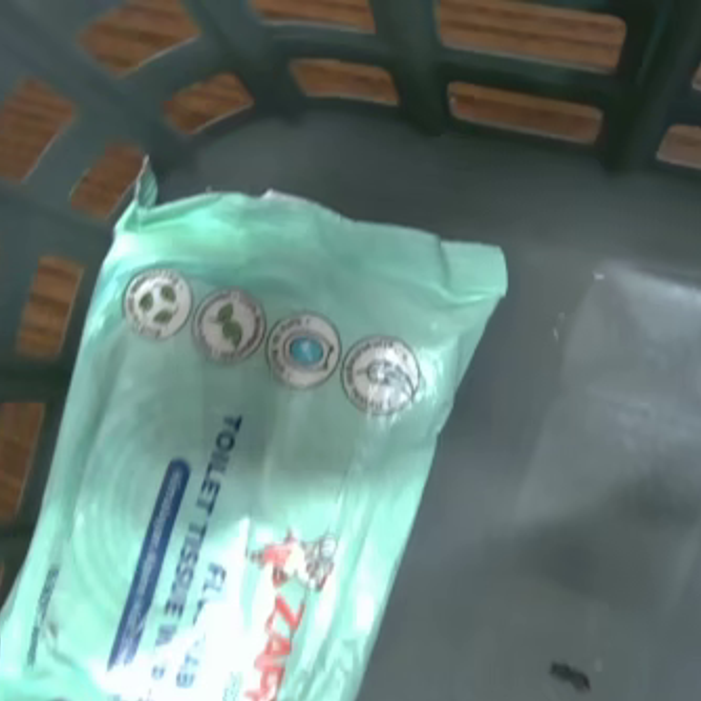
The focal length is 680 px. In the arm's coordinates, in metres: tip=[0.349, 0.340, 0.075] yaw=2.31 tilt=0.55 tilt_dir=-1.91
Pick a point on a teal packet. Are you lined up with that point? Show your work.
Teal packet: pixel (286, 324)
Going straight down, the gripper lands at: (399, 552)
Offset right in the picture ≈ -0.021 m
Offset up in the picture ≈ 0.046 m
Picture right, in the arm's axes = (cos(yaw), sin(yaw)) = (cos(2.31), sin(2.31)) = (-0.674, 0.739)
Picture up, in the arm's axes = (-sin(yaw), cos(yaw)) = (-0.739, -0.674)
Move = offset right × picture right + offset up × picture up = -0.021 × (-0.674, 0.739) + 0.046 × (-0.739, -0.674) = (-0.020, -0.047) m
New position = tip + move = (0.349, 0.340) + (-0.020, -0.047) = (0.329, 0.293) m
Length of the move = √((-0.020)² + (-0.047)²) = 0.051 m
Lined up (within 0.02 m)? 0.051 ≥ 0.02, so no
